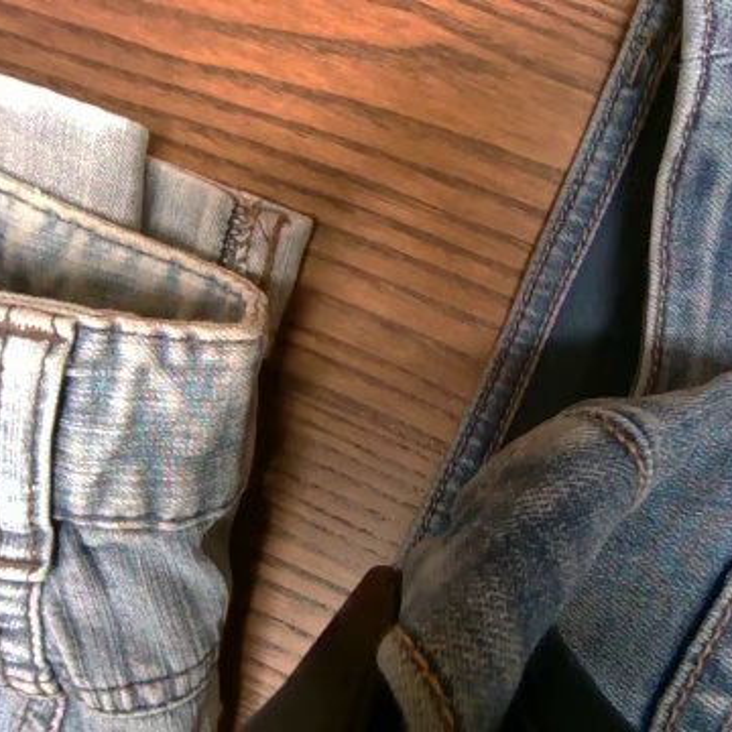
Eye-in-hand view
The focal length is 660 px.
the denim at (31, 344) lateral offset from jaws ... 0.065 m to the left
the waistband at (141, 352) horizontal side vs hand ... Left
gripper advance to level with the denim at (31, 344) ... 0.023 m
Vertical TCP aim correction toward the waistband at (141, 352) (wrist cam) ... Up
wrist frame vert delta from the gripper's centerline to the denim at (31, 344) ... 0.030 m up
